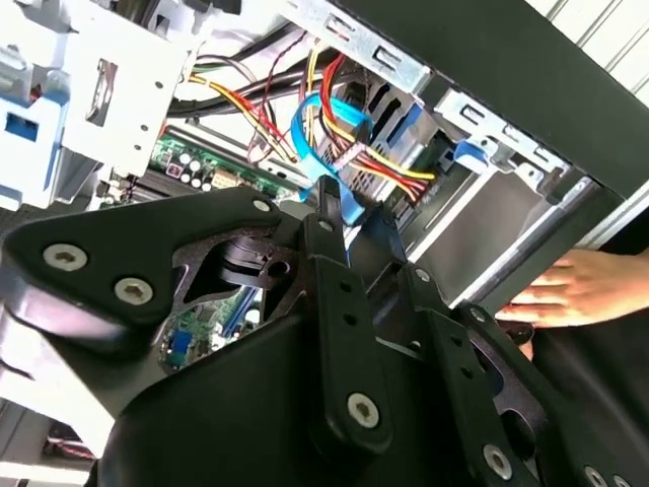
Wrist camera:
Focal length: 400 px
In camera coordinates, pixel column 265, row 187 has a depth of 356 mm.
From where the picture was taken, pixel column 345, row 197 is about 155 mm away.
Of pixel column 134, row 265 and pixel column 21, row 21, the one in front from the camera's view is pixel column 134, row 265.
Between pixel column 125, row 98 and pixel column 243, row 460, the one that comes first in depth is pixel column 243, row 460.
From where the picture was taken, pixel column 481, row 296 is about 244 mm away.
